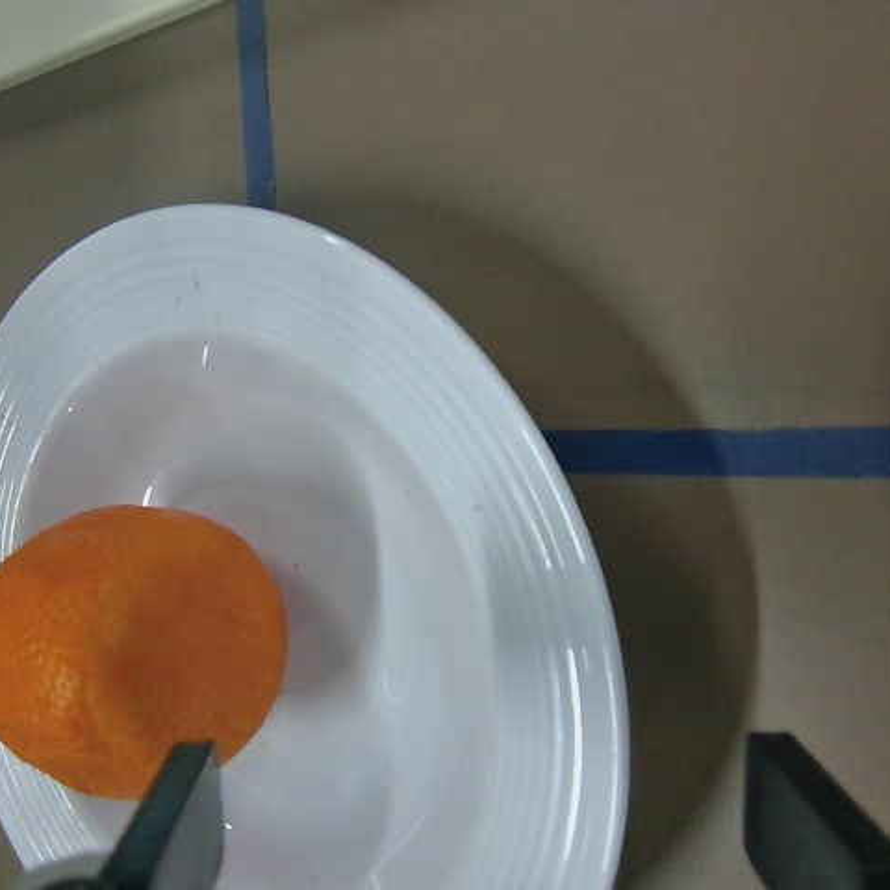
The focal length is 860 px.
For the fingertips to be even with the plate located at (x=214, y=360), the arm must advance 0.066 m.
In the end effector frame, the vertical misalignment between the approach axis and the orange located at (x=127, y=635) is 0.012 m up.
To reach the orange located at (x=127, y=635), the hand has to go left.
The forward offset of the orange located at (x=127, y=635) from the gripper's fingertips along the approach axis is 0.034 m.
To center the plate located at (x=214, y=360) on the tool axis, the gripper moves 0.062 m left and 0.072 m up.
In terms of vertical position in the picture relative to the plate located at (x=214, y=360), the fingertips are further down.
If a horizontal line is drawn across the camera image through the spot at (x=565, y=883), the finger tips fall above it.
